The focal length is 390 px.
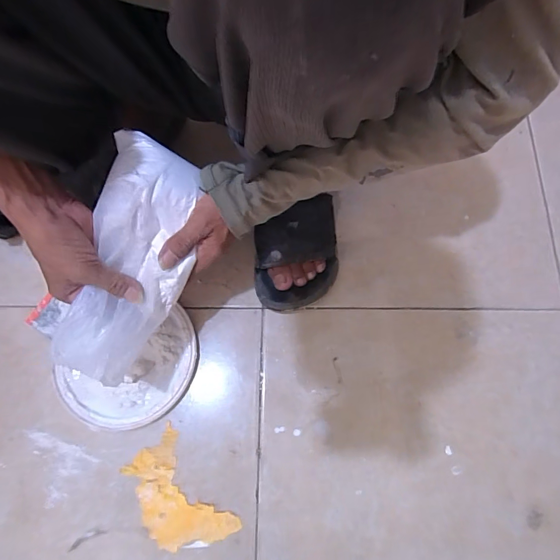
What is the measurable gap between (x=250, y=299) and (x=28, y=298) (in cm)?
30.6

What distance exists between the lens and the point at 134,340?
0.39 m

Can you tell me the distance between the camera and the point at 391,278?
0.53 meters

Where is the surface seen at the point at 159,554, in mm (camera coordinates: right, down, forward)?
(-136, 310, 437)

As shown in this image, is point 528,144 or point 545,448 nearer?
point 545,448

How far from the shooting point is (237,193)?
38.0 centimetres

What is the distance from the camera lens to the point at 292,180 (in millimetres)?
372

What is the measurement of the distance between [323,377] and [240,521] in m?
0.19

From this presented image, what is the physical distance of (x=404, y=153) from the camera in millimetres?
344

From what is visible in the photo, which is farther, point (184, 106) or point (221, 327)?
point (221, 327)

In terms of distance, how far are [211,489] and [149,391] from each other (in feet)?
0.45

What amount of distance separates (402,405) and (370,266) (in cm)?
18.3

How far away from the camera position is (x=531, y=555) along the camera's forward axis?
43.3 cm

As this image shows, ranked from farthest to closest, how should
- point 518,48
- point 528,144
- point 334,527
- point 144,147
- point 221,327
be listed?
point 528,144 > point 221,327 > point 334,527 > point 144,147 > point 518,48

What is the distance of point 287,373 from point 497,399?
258mm

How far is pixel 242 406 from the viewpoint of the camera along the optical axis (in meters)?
0.48

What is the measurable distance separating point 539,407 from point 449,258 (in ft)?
0.70

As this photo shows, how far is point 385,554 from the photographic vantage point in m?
0.43

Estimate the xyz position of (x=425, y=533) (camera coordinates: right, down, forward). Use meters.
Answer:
(0.166, 0.289, 0.442)

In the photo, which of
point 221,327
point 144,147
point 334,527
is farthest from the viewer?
point 221,327

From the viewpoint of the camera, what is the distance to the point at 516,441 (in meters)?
0.46

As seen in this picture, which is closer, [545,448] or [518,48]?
[518,48]

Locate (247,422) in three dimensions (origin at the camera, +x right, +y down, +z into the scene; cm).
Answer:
(-4.0, 17.4, 47.2)
